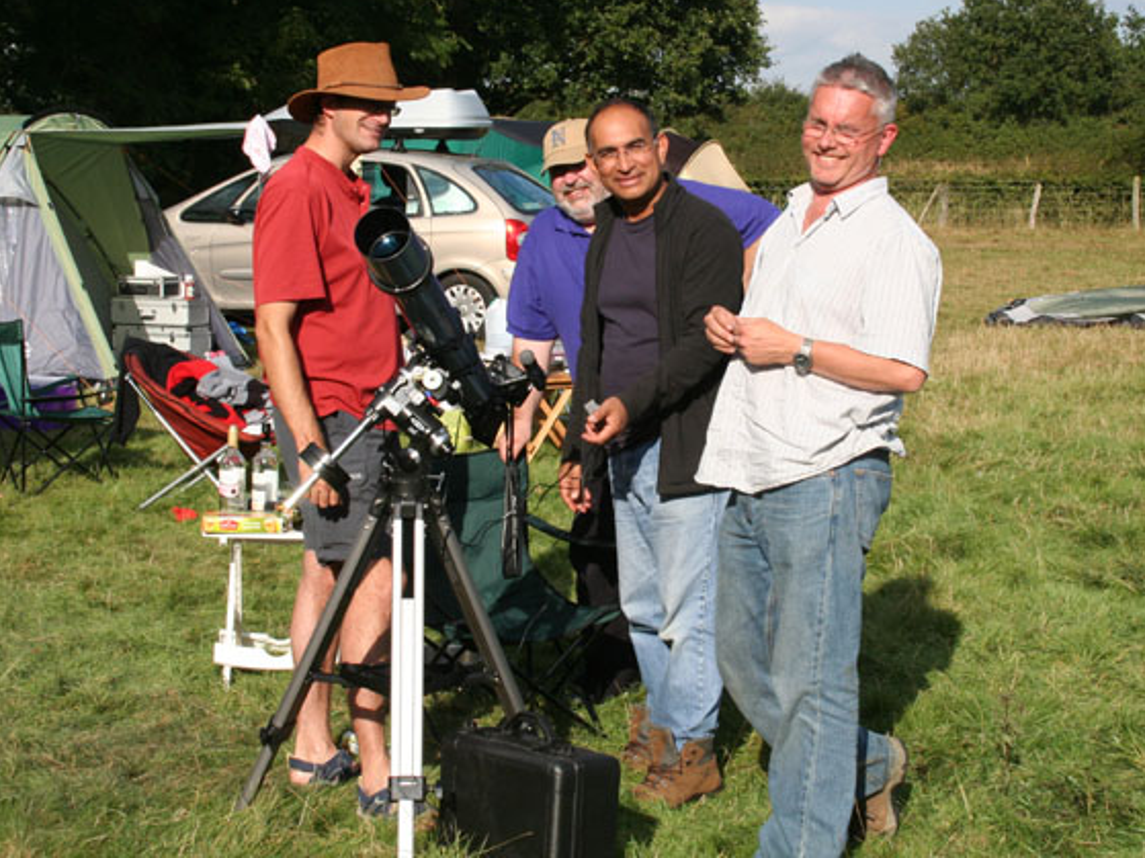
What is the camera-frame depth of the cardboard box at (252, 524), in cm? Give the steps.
Edge pixels: (200, 524), (288, 522)
True size parallel to the image plane ≈ 29.9 cm
Size in the image = √((288 − 200)² + (524 − 522)²) = 88 px
Focal length ≈ 1370 px
Depth = focal length × true size ÷ size in the image = 1370 × 29.9 ÷ 88 = 465.5 cm
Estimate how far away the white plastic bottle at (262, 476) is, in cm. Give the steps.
Edge pixels: (264, 440), (264, 512)
True size parallel to the image plane ≈ 26.3 cm
Size in the image = 512 − 440 = 72 px
Depth = focal length × true size ÷ size in the image = 1370 × 26.3 ÷ 72 = 500.4 cm
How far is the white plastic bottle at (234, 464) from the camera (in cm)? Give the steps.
Edge pixels: (232, 424), (232, 513)
True size parallel to the image plane ≈ 34.8 cm
Size in the image = 513 − 424 = 89 px
Depth = focal length × true size ÷ size in the image = 1370 × 34.8 ÷ 89 = 535.7 cm
